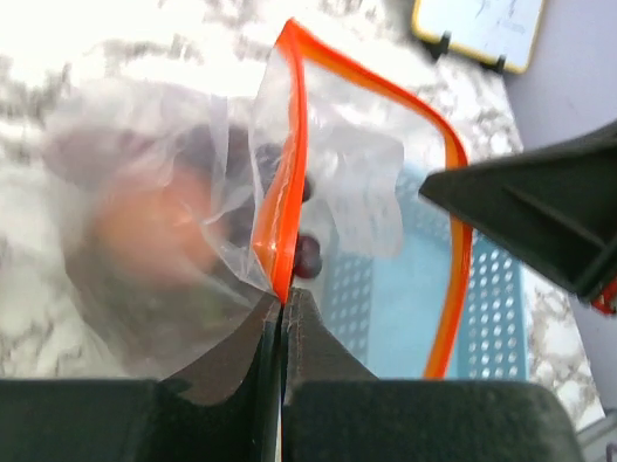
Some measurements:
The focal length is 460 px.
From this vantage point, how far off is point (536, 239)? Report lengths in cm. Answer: 19.9 centimetres.
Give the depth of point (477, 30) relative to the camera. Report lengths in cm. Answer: 70.4 centimetres.
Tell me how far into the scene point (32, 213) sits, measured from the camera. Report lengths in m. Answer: 0.319 metres.
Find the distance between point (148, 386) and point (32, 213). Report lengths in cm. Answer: 34.0 centimetres.
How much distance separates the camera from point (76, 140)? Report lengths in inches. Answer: 13.7 inches.
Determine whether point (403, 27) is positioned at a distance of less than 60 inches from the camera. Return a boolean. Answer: True
